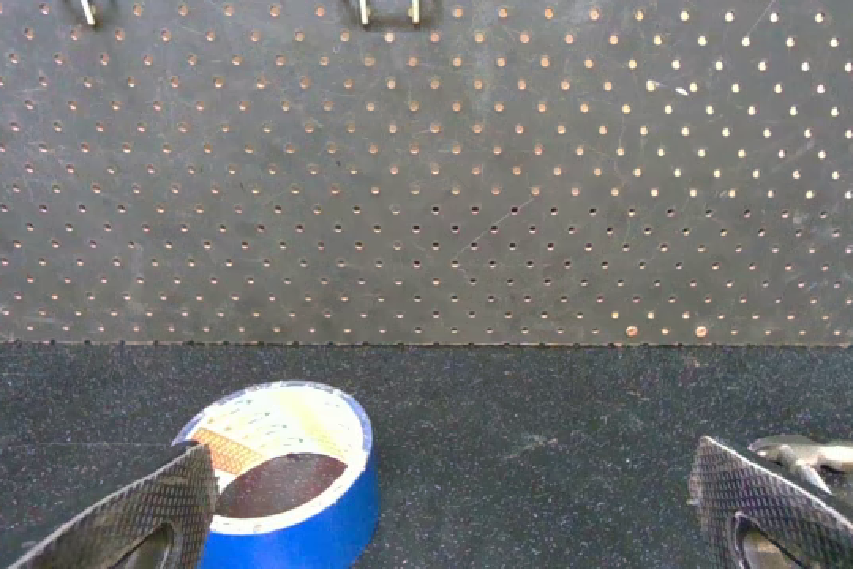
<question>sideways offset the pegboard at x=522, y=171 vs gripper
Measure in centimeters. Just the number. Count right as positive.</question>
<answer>3.8</answer>
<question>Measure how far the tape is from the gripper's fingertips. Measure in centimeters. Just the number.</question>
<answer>20.5</answer>
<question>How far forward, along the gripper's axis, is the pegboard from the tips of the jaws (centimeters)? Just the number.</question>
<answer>25.0</answer>
